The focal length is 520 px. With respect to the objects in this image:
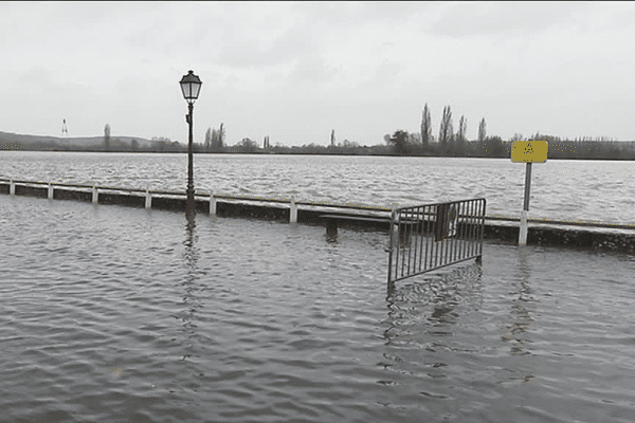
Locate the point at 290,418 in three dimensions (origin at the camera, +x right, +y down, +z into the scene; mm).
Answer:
(-237, 1818, 4598)

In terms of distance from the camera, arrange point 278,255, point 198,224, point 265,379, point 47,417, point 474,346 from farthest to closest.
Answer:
1. point 198,224
2. point 278,255
3. point 474,346
4. point 265,379
5. point 47,417

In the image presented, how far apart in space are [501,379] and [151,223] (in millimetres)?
14957

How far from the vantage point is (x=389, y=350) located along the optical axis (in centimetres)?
627

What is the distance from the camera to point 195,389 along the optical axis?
508 cm

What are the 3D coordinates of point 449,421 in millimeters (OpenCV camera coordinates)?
(1150, 1833, 4566)

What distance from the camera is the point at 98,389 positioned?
504 centimetres

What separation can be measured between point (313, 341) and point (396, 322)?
1491 mm

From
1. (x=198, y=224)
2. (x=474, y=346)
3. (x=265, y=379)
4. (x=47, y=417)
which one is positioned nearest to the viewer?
(x=47, y=417)

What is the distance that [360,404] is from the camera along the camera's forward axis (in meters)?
4.84

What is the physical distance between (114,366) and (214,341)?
4.05 ft

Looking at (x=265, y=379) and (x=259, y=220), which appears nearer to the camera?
(x=265, y=379)

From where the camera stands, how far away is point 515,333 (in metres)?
6.98

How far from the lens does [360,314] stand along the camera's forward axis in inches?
303

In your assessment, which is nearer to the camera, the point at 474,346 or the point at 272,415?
the point at 272,415

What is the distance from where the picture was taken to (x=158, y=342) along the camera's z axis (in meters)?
6.35

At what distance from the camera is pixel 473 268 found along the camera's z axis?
1152 centimetres

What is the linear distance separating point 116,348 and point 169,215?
1544 centimetres

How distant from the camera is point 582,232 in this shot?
48.4 feet

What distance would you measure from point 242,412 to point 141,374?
4.48 feet

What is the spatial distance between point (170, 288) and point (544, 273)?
7.66 meters

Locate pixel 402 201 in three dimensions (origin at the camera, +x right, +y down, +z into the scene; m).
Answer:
(7.63, -0.90, 46.84)

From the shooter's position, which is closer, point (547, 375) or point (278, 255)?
point (547, 375)
